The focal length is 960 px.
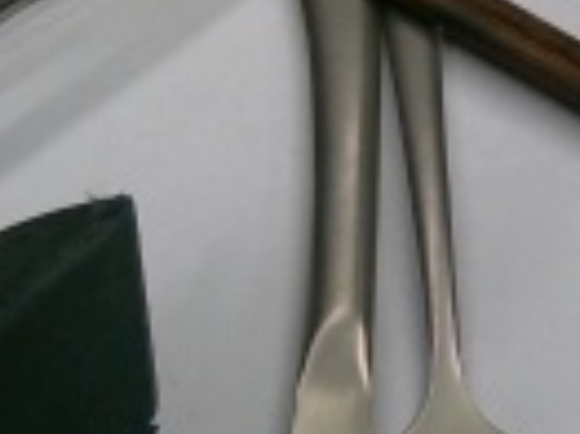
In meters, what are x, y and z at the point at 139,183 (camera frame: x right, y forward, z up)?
(-0.026, 0.184, 0.006)

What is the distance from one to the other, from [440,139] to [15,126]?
0.079 m

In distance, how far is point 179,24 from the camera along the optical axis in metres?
0.209

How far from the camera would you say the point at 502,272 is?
0.166m

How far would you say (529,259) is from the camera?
167 mm

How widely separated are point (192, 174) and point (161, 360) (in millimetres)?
38

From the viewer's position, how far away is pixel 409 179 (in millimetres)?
177

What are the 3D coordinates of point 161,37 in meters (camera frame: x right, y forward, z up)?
(-0.025, 0.207, 0.037)

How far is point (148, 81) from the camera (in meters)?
0.200

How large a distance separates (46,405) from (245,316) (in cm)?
8.6

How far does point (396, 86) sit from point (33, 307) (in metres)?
0.123

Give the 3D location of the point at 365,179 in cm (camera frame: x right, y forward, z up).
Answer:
(1.4, 17.4, 0.7)

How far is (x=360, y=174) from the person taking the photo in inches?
6.88

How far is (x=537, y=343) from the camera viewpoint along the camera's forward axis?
0.515 feet

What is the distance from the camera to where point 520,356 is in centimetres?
15.6

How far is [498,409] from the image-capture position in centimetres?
15.1

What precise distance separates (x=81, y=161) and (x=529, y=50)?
8.6cm
